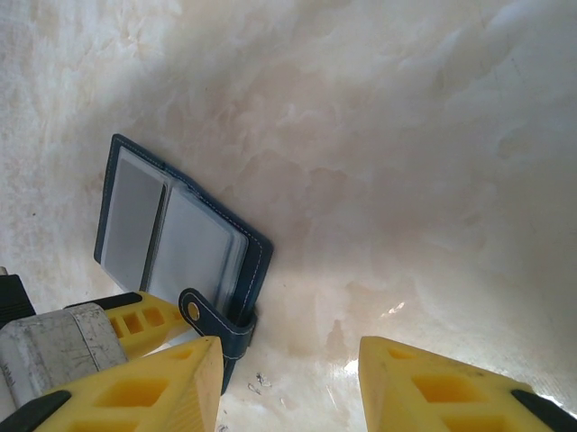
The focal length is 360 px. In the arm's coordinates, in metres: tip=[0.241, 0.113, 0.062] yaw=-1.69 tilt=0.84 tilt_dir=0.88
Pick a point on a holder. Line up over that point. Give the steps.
Holder: pixel (171, 234)
Going straight down, the gripper lands at: (387, 309)
Offset right in the image ~ -0.135 m
Offset up in the image ~ 0.022 m
Image right, in the arm's axes = (cos(yaw), sin(yaw)) = (cos(-1.69), sin(-1.69)) = (-0.119, -0.993)
Image up, in the arm's axes = (-sin(yaw), cos(yaw)) = (0.993, -0.119)
Move = offset right * image right + offset up * image up = -0.135 * (-0.119, -0.993) + 0.022 * (0.993, -0.119) = (0.038, 0.131) m
Goal = tip + move = (0.241, 0.113) + (0.038, 0.131) = (0.279, 0.244) m
Distance to move = sqrt(0.038**2 + 0.131**2) = 0.136 m
Lined up already (within 0.02 m)? 0.136 >= 0.02, so no
